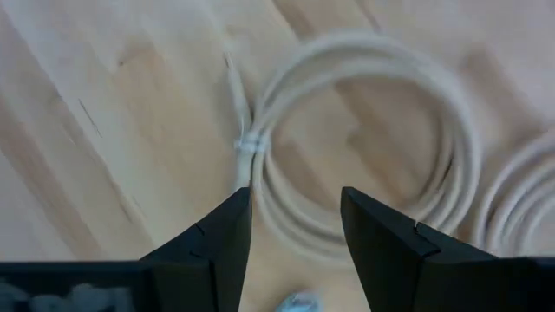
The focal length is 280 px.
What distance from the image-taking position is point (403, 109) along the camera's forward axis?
183 millimetres

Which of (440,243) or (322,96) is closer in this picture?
(440,243)

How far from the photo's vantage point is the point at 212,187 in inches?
8.27

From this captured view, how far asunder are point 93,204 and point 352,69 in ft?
0.73

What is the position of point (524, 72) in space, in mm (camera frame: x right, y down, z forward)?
(151, -50, 170)

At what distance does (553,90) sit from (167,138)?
0.25 meters

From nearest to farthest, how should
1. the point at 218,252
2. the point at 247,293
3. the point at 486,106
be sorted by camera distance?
the point at 218,252 < the point at 486,106 < the point at 247,293

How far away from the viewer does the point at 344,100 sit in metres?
0.19

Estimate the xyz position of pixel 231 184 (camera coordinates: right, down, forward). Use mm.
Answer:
(-32, 21, 206)

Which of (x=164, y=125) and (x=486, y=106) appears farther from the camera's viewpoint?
(x=164, y=125)

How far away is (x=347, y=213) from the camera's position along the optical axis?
0.327 feet

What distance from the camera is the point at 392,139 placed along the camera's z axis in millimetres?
186

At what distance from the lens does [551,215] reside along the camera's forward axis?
0.544 ft

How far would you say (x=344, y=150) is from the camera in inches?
7.55

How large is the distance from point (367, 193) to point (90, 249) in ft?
0.72

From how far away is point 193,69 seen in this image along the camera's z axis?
0.673 ft

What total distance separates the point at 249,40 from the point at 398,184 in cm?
14.1
